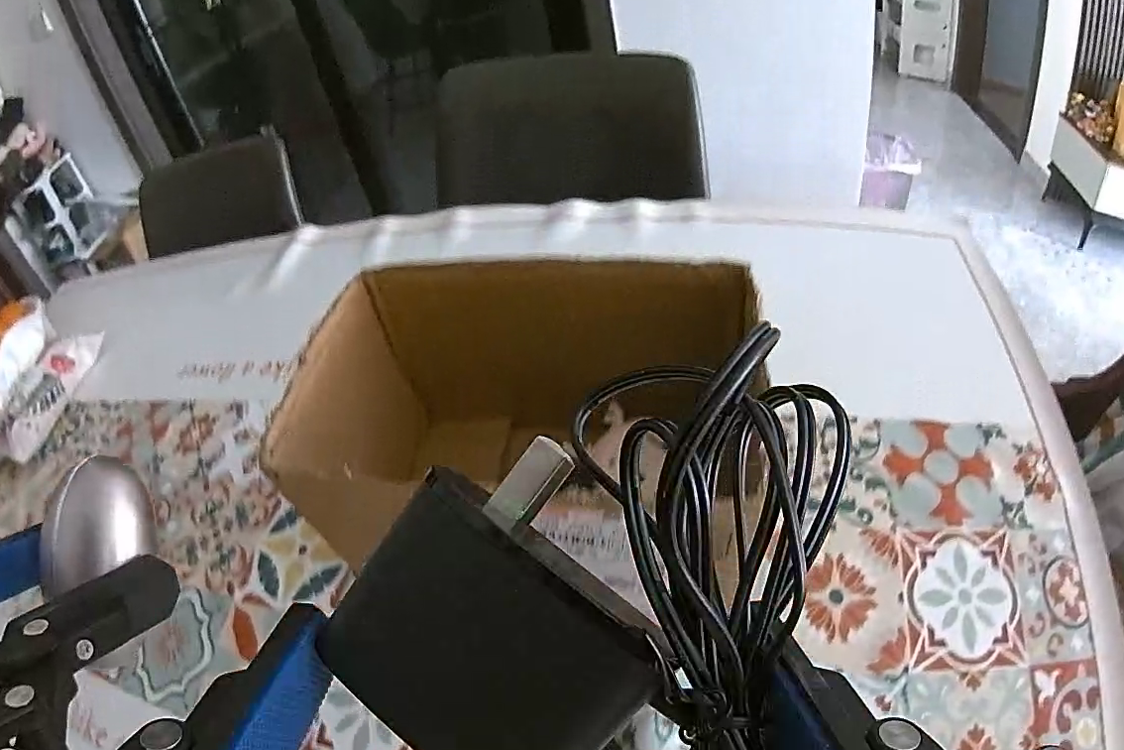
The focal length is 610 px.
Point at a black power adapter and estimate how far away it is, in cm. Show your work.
Position in the image: (489, 651)
Edges: (402, 512), (611, 735)
Apparent size = √((611 - 402)² + (735 - 512)²) = 306 px
Physical size ≈ 5.4 cm
Depth = focal length × physical size / apparent size = 610 × 5.4 / 306 = 10.8 cm
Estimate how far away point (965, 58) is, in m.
2.13
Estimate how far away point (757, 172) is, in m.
1.33
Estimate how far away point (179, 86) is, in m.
1.48
